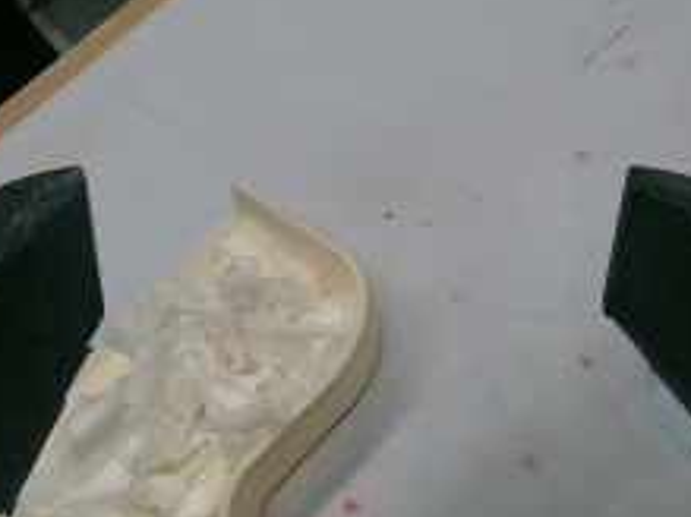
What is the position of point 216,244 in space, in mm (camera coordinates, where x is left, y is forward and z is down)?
(48, 252, -5)

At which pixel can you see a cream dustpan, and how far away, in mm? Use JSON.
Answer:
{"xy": [345, 376], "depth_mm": 179}

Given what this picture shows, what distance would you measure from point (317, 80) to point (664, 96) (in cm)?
14.3

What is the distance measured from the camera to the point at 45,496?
18.6 cm

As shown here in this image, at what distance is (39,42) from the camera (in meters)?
1.603

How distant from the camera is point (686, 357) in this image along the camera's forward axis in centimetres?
9.0

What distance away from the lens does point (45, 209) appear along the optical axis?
0.088 metres

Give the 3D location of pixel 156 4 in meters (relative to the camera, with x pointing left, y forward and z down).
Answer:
(0.135, 0.480, -0.181)

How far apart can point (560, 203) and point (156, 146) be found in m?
0.196

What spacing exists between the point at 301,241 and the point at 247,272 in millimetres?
21

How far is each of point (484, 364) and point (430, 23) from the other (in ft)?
0.555

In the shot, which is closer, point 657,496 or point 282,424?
point 657,496

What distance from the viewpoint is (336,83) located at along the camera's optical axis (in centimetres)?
29.4

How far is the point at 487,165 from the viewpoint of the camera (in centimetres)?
22.8

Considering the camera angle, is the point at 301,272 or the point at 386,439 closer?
the point at 386,439

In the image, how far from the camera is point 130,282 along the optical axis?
26.5 cm

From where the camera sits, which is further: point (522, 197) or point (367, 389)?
point (522, 197)

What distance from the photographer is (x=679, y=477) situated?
14.9cm
